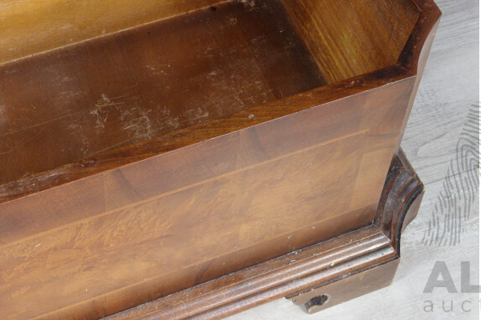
> Taking 200 cm as the threshold, is the carved wooden foot @ (378, 241) beyond it from the camera? Format: JSON
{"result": false}
> How far is the carved wooden foot @ (378, 241) to the surface at (438, 127)? [cm] Roughly is fine. Format: JSON
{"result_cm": 23}
> Report the depth value at the surface at (220, 225). [cm] Roughly is fine. Format: JSON
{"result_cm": 115}
> The molded base trim @ (308, 264) closer than 300 cm to the lens? Format: JSON
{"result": true}
> What's the 3D distance the molded base trim @ (308, 264) to the surface at (220, 225)? [cm] Roughly is fine. Format: JSON
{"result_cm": 12}
> Is the separation between the surface at (438, 127) and the camera under 200 cm? Format: JSON
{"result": true}
